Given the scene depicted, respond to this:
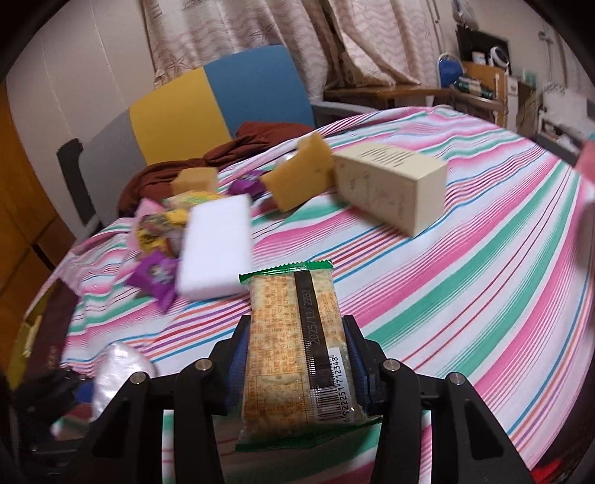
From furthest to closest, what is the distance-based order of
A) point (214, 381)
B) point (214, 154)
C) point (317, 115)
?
point (317, 115) > point (214, 154) > point (214, 381)

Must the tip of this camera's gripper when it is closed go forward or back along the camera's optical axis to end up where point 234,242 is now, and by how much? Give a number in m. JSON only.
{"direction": "forward", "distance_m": 0.037}

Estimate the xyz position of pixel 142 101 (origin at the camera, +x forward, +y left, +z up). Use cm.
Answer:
(63.9, 66.5, 68.8)

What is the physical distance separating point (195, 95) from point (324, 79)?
65.0 centimetres

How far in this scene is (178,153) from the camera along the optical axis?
0.78 meters

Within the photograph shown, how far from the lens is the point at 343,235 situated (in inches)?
7.46

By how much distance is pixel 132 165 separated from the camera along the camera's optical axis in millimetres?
741

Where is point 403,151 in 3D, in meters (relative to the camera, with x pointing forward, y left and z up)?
(0.169, -0.095, 0.096)

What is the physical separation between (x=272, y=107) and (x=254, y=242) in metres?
0.85

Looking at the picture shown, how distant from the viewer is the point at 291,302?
120 mm

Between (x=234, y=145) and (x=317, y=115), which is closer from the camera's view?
(x=234, y=145)

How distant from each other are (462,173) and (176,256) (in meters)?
0.35

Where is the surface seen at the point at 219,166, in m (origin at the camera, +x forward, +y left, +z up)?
(0.384, 0.142, 0.175)

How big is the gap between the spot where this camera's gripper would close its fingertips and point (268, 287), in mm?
27

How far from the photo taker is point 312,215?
0.702 ft

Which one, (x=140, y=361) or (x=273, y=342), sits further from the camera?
(x=140, y=361)

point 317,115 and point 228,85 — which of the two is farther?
point 317,115

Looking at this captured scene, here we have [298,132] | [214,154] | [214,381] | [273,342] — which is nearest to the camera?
[214,381]

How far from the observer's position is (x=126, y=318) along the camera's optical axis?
7.01 inches

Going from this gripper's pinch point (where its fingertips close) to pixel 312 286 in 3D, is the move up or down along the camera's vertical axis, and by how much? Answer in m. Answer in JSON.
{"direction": "up", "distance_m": 0.022}

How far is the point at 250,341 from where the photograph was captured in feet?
0.34

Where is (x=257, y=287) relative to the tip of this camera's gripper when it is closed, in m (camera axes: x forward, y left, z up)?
(0.002, 0.024, 0.021)

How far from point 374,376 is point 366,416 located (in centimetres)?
2.0

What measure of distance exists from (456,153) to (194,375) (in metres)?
0.38

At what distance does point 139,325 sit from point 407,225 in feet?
0.80

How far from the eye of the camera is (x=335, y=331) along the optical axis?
0.342ft

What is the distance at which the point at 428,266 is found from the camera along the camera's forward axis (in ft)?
0.46
